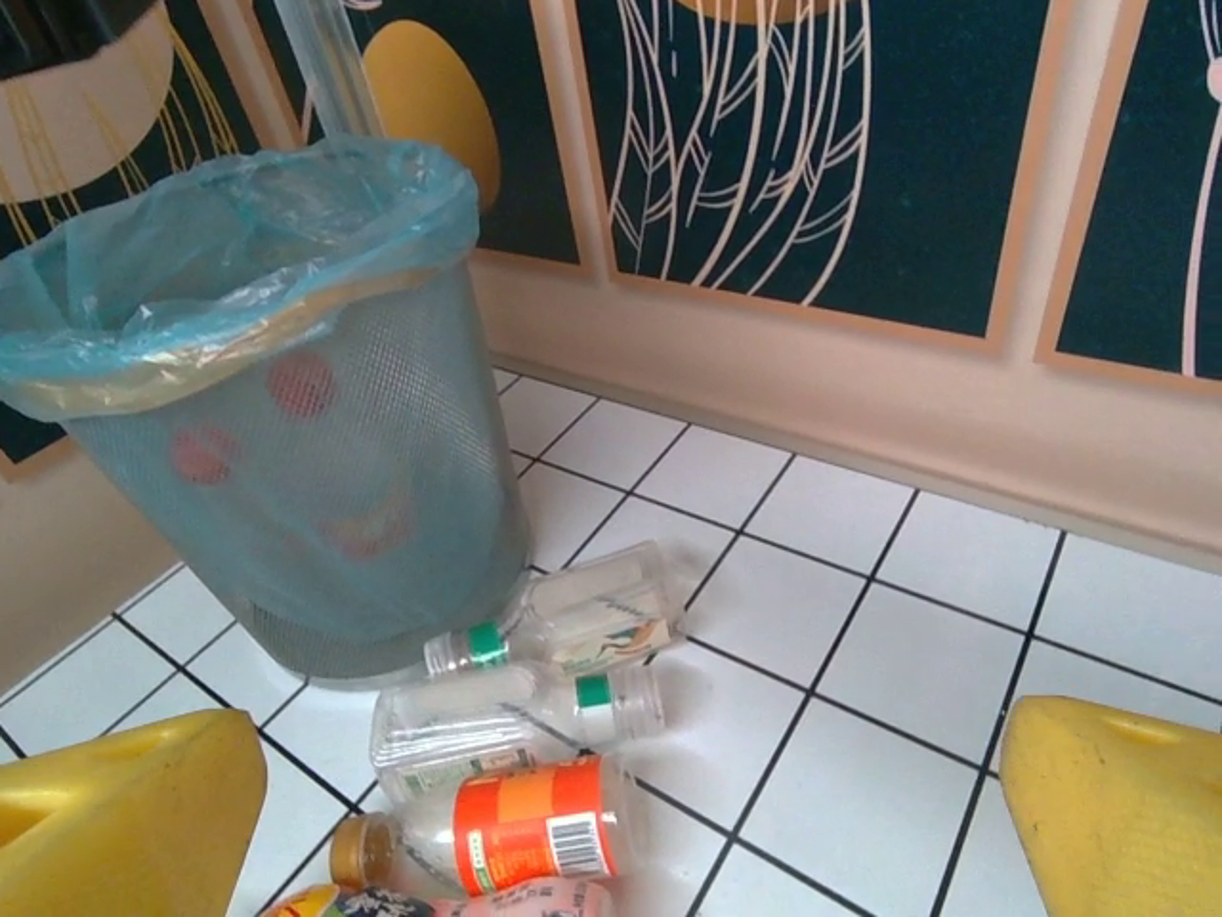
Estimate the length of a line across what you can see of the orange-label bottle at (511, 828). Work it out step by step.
Actual span ≈ 7.2 cm
Edge pixels: (456, 837), (601, 816)
Span in the image = √((601 - 456)² + (837 - 816)²) = 147 px
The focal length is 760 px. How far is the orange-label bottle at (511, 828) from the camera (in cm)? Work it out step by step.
Distance = focal length · actual span / span in the image = 760 · 7.2 / 147 = 37.2 cm
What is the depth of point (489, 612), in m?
0.51
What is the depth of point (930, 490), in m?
0.57
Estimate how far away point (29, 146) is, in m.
0.54
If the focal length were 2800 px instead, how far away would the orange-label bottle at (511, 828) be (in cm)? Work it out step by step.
Distance = focal length · actual span / span in the image = 2800 · 7.2 / 147 = 137.1 cm
